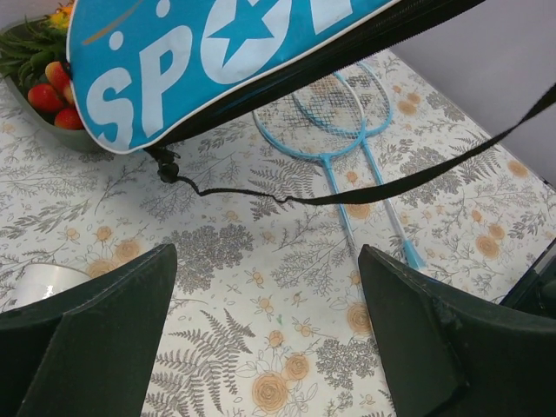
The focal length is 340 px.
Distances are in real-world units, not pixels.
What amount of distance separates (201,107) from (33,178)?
31.3 cm

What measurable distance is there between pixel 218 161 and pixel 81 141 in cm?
18.6

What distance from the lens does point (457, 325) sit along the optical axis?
0.240 feet

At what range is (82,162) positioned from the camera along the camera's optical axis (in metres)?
0.47

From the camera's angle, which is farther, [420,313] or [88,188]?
[88,188]

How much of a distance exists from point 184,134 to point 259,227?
0.667 ft

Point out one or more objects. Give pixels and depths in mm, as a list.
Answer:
- black strap [383,193]: 546 mm

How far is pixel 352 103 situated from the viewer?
0.64m

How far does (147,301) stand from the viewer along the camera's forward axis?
11.6 centimetres

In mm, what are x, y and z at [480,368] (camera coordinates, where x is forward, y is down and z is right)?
(65, 30, 40)

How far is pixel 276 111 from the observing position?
597 mm

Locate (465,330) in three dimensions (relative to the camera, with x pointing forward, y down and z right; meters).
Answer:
(0.070, 0.025, 0.040)

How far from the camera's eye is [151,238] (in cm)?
43.8

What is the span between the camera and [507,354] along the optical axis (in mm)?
57

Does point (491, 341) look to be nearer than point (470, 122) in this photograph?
Yes

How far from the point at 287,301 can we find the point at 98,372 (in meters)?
0.36

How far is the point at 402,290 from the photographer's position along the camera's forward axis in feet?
0.34
